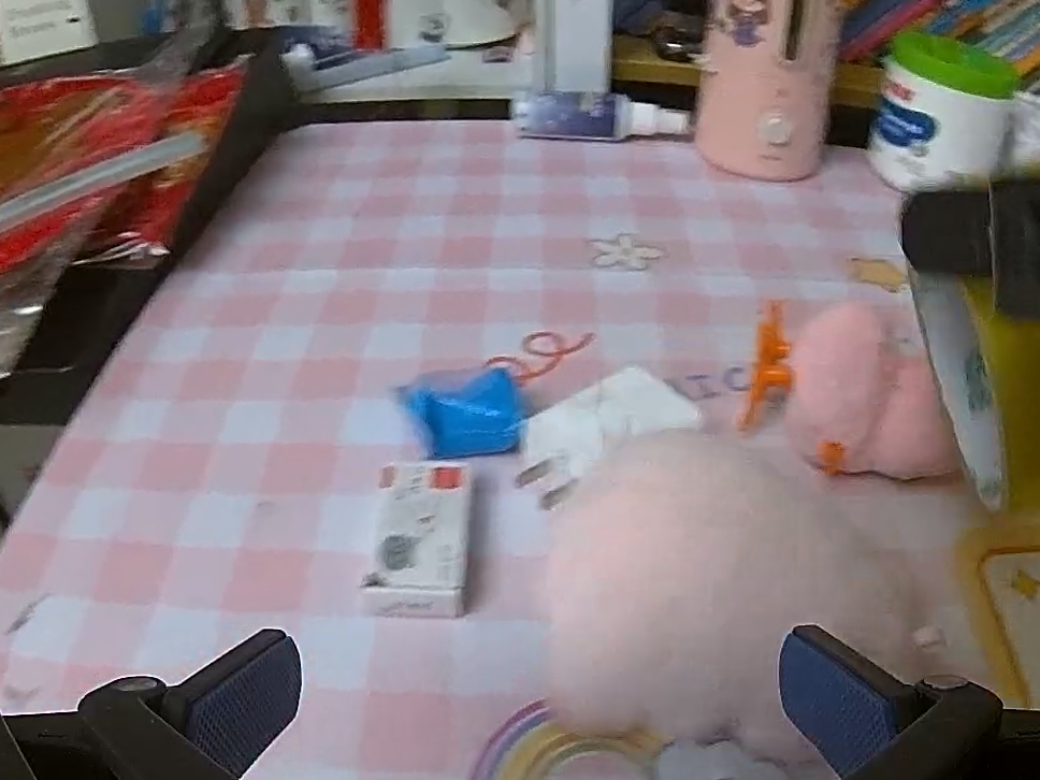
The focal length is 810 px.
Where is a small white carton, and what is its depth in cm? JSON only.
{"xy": [422, 539], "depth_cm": 25.5}
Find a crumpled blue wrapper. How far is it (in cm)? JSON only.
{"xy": [464, 406], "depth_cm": 28.9}
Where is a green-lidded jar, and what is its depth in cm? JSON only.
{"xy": [944, 116], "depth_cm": 43.5}
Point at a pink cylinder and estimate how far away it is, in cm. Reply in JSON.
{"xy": [773, 47], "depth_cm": 42.3}
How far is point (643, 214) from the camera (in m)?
0.445
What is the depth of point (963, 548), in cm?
27.2
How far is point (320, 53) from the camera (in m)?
0.616
